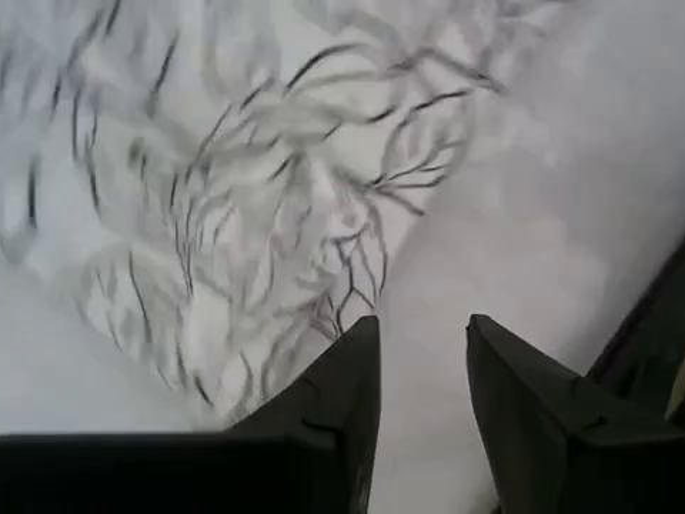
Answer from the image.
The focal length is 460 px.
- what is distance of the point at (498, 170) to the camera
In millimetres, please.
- 200 millimeters.
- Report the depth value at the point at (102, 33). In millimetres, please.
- 190 millimeters.
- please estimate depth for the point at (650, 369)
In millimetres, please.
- 197 millimeters.
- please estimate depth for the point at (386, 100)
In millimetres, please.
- 191 millimeters.
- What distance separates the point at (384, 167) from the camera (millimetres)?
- 196 millimeters.
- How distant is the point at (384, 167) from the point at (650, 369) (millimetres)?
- 149 millimeters.
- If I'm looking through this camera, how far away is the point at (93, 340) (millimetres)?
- 213 millimeters.
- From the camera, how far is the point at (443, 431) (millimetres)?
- 218 millimeters.
